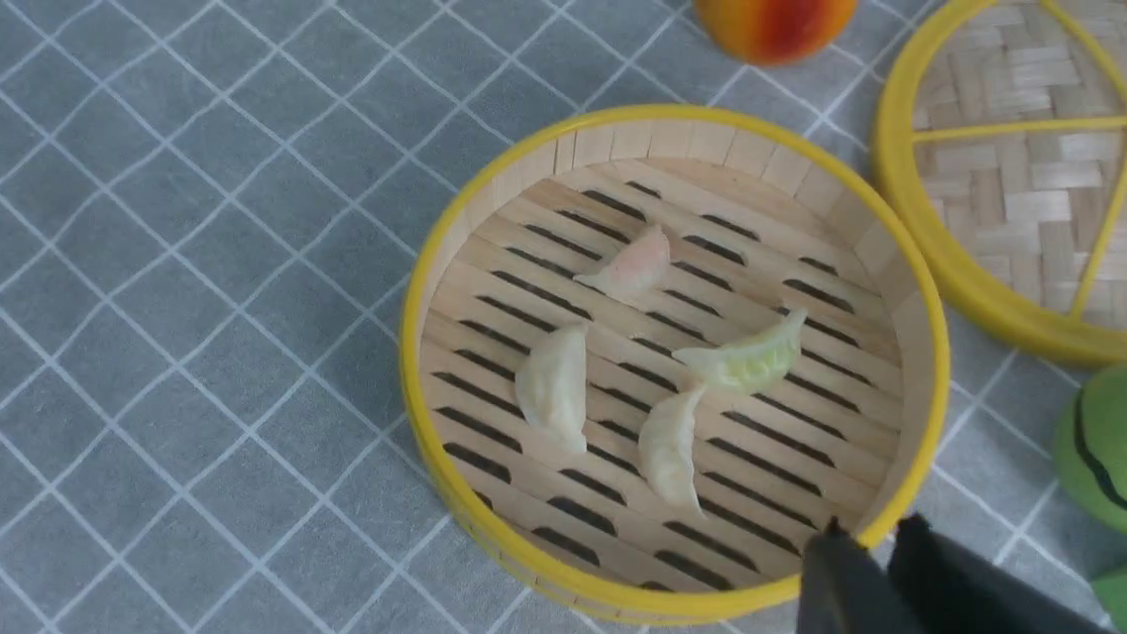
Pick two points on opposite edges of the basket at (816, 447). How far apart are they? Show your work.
True size ≈ 22.3 cm
Opposite edges: (447, 505), (893, 215)
Size in the image = sqrt((893 - 447)^2 + (505 - 215)^2) = 532 px
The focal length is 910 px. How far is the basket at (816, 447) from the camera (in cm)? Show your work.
Distance from the camera = focal length * true size / size in the image = 910 * 22.3 / 532 = 38.1 cm
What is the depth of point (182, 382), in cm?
43.8
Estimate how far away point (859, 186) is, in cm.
39.3
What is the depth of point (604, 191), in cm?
43.6
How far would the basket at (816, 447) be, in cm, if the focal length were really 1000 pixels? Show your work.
Distance from the camera = focal length * true size / size in the image = 1000 * 22.3 / 532 = 41.9 cm
